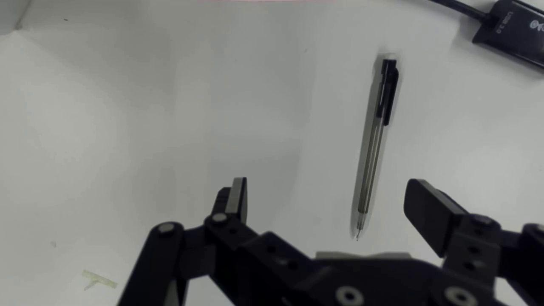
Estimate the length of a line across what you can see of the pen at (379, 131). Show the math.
Actual size: about 13.3 cm
Opposite edges: (363, 226), (392, 59)
Apparent size = sqrt((392 - 363)^2 + (226 - 59)^2) = 169 px
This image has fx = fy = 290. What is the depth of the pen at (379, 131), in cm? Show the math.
Depth = focal length * actual size / apparent size = 290 * 13.3 / 169 = 22.8 cm
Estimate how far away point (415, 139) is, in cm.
21.5
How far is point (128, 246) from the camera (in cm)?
28.0
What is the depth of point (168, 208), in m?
0.259
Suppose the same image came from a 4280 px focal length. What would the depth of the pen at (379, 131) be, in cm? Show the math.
Depth = focal length * actual size / apparent size = 4280 * 13.3 / 169 = 336.8 cm
